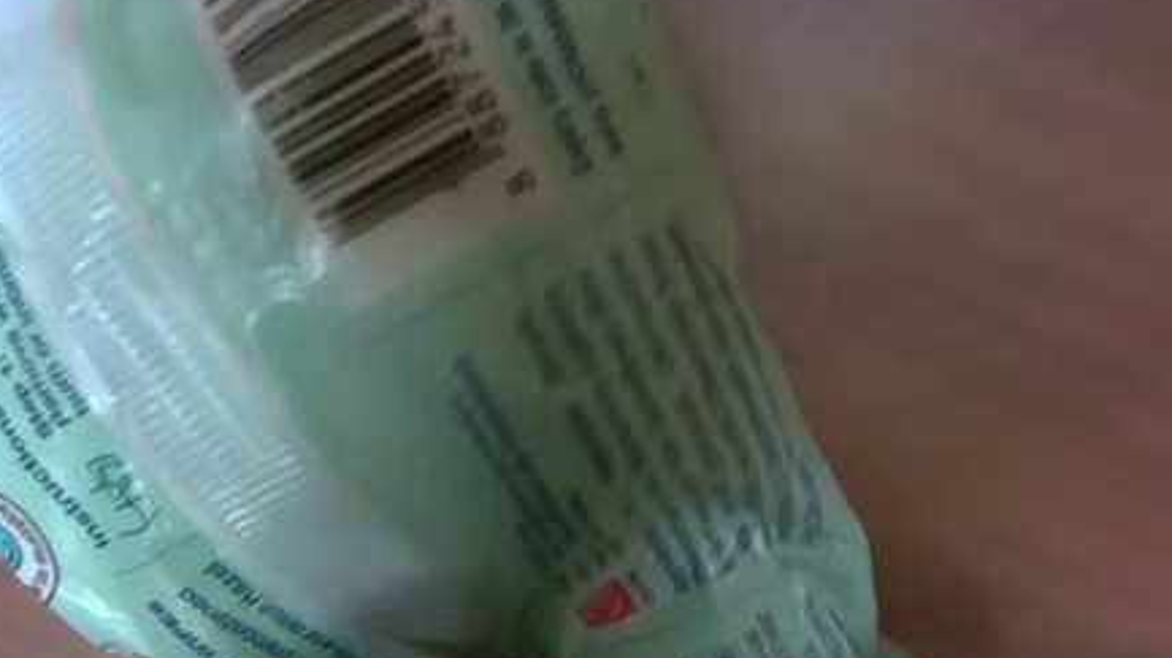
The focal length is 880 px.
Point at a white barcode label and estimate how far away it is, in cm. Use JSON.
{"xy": [342, 36], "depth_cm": 9.5}
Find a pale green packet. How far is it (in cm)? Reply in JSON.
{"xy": [334, 147], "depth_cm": 9.4}
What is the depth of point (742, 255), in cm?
10.1
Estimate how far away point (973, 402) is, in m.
0.104
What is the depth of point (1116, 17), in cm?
9.3
